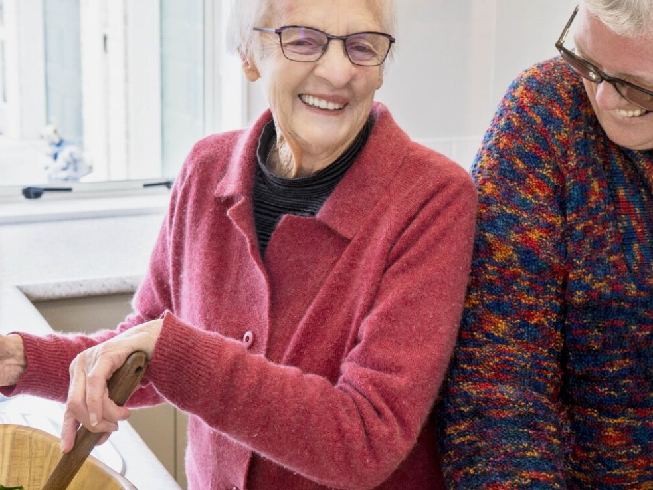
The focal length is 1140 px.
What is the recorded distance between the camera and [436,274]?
1077 millimetres

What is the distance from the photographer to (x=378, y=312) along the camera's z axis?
1.07 meters

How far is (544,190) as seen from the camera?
1133 millimetres

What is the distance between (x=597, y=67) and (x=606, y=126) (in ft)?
0.23

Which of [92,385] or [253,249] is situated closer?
[92,385]

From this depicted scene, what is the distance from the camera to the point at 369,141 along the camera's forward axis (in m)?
1.16

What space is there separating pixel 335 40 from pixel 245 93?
1.95 metres

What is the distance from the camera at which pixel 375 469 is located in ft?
3.40

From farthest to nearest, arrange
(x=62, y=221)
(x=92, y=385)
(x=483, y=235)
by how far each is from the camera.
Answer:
1. (x=62, y=221)
2. (x=483, y=235)
3. (x=92, y=385)

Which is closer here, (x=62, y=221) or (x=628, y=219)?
(x=628, y=219)

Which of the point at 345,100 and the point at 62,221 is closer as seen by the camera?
the point at 345,100

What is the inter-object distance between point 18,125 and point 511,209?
2.30m

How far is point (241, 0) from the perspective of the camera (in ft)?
3.91

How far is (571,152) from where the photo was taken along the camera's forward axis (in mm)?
1146

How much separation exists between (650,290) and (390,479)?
0.33 meters

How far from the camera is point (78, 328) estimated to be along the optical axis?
247 centimetres

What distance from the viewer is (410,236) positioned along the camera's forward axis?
3.61ft

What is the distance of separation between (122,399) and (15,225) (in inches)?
83.1

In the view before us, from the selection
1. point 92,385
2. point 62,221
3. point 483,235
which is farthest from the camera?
point 62,221

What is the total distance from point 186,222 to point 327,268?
0.20 meters

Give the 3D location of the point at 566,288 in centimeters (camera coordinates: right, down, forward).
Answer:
(24, 4, 113)

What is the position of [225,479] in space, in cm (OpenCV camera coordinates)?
(-10, 24, 122)

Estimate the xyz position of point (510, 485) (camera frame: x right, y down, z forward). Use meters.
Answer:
(0.17, 0.22, 1.05)
